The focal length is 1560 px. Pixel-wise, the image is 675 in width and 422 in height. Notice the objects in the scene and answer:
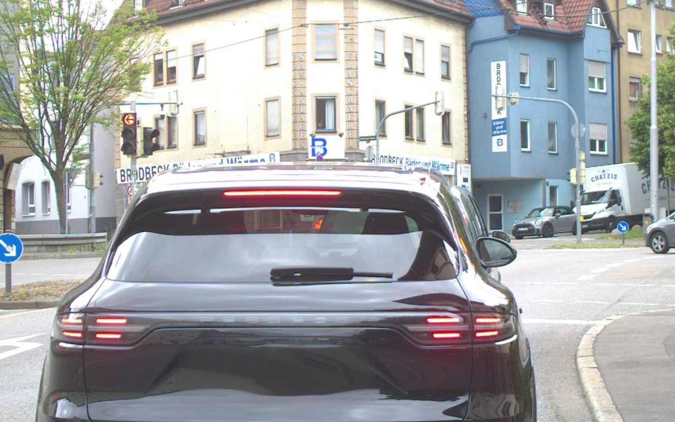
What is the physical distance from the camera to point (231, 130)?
2909 inches

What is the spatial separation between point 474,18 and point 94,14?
101ft

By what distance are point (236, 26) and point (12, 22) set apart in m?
22.1

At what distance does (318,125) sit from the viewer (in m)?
69.0

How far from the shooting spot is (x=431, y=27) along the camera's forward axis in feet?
244

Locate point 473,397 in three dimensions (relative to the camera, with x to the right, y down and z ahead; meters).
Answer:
(0.49, 0.67, 5.65)

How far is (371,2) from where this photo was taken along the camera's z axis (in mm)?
69537

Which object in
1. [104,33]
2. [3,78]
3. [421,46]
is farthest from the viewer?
[421,46]

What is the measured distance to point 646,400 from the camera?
10.8 meters

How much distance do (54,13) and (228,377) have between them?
1793 inches

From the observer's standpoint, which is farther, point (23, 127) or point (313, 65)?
point (313, 65)

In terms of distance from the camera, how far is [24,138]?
57.7m

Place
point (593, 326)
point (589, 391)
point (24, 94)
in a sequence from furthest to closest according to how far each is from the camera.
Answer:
point (24, 94), point (593, 326), point (589, 391)

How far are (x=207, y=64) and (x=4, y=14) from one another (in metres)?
19.0

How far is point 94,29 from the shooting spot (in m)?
53.6

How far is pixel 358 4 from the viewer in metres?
69.2

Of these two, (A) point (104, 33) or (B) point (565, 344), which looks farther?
(A) point (104, 33)

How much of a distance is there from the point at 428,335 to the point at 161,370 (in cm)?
98

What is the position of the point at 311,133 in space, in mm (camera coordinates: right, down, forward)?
(-1150, -3395, 68921)

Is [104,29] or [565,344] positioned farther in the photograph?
[104,29]

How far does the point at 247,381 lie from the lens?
5520mm

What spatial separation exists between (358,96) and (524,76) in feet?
40.2

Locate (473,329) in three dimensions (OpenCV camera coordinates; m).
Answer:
(0.49, 0.43, 5.65)
